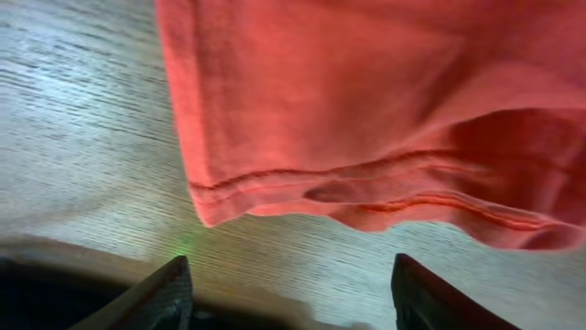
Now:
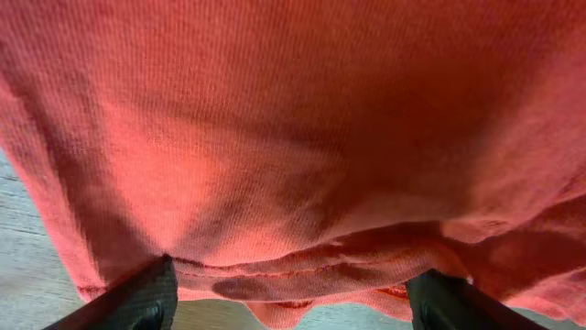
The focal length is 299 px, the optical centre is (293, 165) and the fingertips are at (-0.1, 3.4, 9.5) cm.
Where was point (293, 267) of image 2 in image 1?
[385, 172]
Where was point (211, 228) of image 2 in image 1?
[317, 126]
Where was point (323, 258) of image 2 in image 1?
[414, 158]
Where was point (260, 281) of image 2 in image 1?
[350, 187]
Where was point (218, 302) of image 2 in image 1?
[302, 218]
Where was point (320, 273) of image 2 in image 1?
[410, 175]
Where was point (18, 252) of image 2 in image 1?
[138, 160]
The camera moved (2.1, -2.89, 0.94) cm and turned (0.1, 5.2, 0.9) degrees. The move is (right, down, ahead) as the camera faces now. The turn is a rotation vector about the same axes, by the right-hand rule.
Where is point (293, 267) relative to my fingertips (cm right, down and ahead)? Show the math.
Match in image 1: (385, 172)
Lens distortion: small
Without the rotation = (385, 172) rotated by (-0.1, -5.2, -0.9) degrees = (356, 171)
Parallax in y = 171 - 267 = -96 px
Pixels from centre = 171 - 165 = 6 px
Depth = (focal length * move down - pixels from centre * move ahead) / parallax = (299 * (-2.89) - 6 * 0.94) / (-96) = (-864.11 - 5.64) / (-96) = -869.75 / (-96) = 9.1 cm
Right of the camera = (x - centre x) * depth / focal length = (293 - 293) * 9.1 / 299 = 0.0 cm
Down from the camera = (y - centre y) * depth / focal length = (267 - 165) * 9.1 / 299 = 3.1 cm
Offset = (right, down, depth) - fingertips = (0.0, 3.1, 9.1) - (-0.1, 3.4, 9.5) = (0.1, -0.3, -0.4) cm
If I closed now, would that point be between the fingertips? yes
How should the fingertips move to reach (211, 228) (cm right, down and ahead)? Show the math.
Match in image 1: (317, 126)
Lens distortion: small
Without the rotation = (317, 126) rotated by (-0.1, -5.2, -0.9) degrees = (289, 126)
Parallax in y = 126 - 228 = -102 px
Pixels from centre = 126 - 165 = -39 px
Depth = (focal length * move down - pixels from centre * move ahead) / parallax = (299 * (-2.89) - (-39) * 0.94) / (-102) = (-864.11 - (-36.66)) / (-102) = -827.45 / (-102) = 8.1 cm
Right of the camera = (x - centre x) * depth / focal length = (211 - 293) * 8.1 / 299 = -2.2 cm
Down from the camera = (y - centre y) * depth / focal length = (228 - 165) * 8.1 / 299 = 1.7 cm
Offset = (right, down, depth) - fingertips = (-2.2, 1.7, 8.1) - (-0.1, 3.4, 9.5) = (-2.1, -1.7, -1.4) cm
If I closed now, would that point be between the fingertips? no
